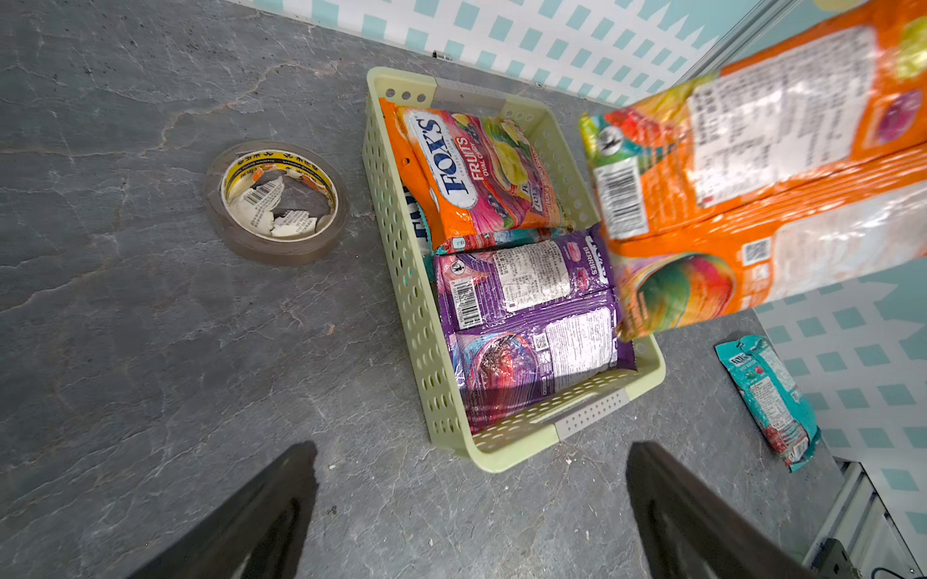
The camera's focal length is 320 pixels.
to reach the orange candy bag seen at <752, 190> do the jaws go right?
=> Yes
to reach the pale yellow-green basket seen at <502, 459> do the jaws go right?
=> Yes
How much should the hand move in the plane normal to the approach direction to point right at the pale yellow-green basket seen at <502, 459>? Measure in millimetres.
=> The sideways and vertical offset from the gripper's axis to the pale yellow-green basket seen at <502, 459> is 20 millimetres to the right and 85 millimetres down.
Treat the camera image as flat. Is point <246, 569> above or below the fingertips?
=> Point <246, 569> appears below the fingertips in the camera image.
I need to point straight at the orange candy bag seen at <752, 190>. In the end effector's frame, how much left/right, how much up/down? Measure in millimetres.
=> The in-plane displacement from the gripper axis to the orange candy bag seen at <752, 190> amounts to 133 millimetres to the right and 55 millimetres up.
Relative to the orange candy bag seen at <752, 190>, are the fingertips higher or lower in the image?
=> In the image, the fingertips appear lower than the orange candy bag seen at <752, 190>.
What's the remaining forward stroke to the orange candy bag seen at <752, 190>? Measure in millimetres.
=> Along where the gripper points, the separation between its tips and the orange candy bag seen at <752, 190> is 90 millimetres.
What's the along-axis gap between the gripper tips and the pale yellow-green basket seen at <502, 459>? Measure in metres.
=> In the pointing direction, the distance still to close between the jaws and the pale yellow-green basket seen at <502, 459> is 0.063 metres.
